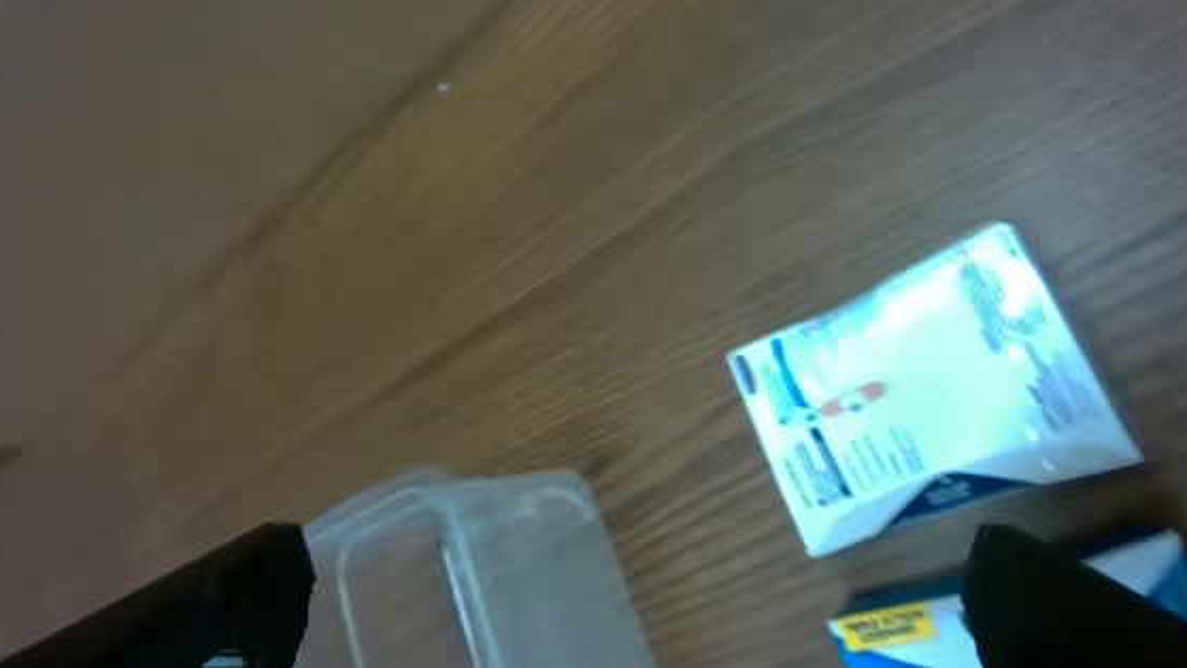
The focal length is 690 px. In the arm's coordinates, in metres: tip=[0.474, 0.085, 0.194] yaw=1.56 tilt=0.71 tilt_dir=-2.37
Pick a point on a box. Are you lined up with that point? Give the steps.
Box: pixel (924, 396)
Where the gripper would land, going straight down: (879, 436)
Offset right in the picture ~ 0.015 m
Offset up in the picture ~ 0.014 m
Picture right, in the arm's axes = (cos(yaw), sin(yaw)) = (cos(1.56), sin(1.56)) = (0.011, 1.000)
Picture up, in the arm's axes = (-sin(yaw), cos(yaw)) = (-1.000, 0.011)
Move = offset right * picture right + offset up * picture up = 0.015 * (0.011, 1.000) + 0.014 * (-1.000, 0.011) = (-0.014, 0.015) m
Target = tip + move = (0.474, 0.085) + (-0.014, 0.015) = (0.460, 0.100) m
Distance to move = sqrt((-0.014)**2 + 0.015**2) = 0.021 m
Lined up (within 0.02 m)? 0.021 >= 0.02, so no
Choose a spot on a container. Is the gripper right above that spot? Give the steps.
Container: pixel (405, 620)
Where the gripper would land, going straight down: (879, 436)
Offset right in the picture ~ -0.281 m
Offset up in the picture ~ -0.133 m
Picture right, in the arm's axes = (cos(yaw), sin(yaw)) = (cos(1.56), sin(1.56)) = (0.011, 1.000)
Picture up, in the arm's axes = (-sin(yaw), cos(yaw)) = (-1.000, 0.011)
Move = offset right * picture right + offset up * picture up = -0.281 * (0.011, 1.000) + (-0.133) * (-1.000, 0.011) = (0.130, -0.282) m
Target = tip + move = (0.474, 0.085) + (0.130, -0.282) = (0.604, -0.197) m
Distance to move = sqrt(0.130**2 + (-0.282)**2) = 0.311 m
Lined up (within 0.02 m)? 0.311 >= 0.02, so no
